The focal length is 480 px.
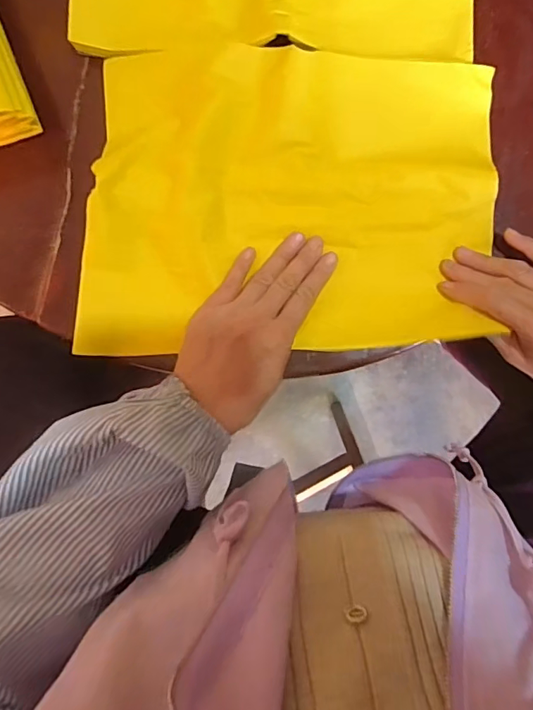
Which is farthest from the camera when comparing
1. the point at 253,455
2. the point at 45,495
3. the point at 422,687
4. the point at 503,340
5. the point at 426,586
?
the point at 253,455

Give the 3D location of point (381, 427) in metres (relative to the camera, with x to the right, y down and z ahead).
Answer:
(0.234, 0.137, 0.939)

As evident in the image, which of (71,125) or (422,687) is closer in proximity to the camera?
(422,687)

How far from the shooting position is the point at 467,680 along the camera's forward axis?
21.8 centimetres

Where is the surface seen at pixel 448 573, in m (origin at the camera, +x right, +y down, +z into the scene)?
(0.098, 0.113, 0.254)

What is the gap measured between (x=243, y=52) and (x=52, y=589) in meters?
0.406

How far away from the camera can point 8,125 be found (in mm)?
388

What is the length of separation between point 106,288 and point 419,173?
0.921 feet

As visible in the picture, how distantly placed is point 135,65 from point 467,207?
0.308 m

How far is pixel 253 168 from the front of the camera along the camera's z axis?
0.398 meters

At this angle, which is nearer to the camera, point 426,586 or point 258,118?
point 426,586

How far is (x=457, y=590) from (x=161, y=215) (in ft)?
1.111

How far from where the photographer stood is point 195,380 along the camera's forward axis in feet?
1.160

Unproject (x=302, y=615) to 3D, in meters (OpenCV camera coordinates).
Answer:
(0.021, 0.128, 0.254)

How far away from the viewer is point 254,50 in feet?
1.245

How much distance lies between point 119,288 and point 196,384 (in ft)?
0.385

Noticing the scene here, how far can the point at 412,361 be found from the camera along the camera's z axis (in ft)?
3.040

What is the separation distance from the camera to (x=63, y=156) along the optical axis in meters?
0.421

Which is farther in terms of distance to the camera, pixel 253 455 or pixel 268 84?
pixel 253 455

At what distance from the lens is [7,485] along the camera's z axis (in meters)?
0.341

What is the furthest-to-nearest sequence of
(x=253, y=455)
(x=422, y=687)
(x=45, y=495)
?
1. (x=253, y=455)
2. (x=45, y=495)
3. (x=422, y=687)

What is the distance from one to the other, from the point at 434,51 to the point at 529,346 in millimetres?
276

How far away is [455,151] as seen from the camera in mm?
381
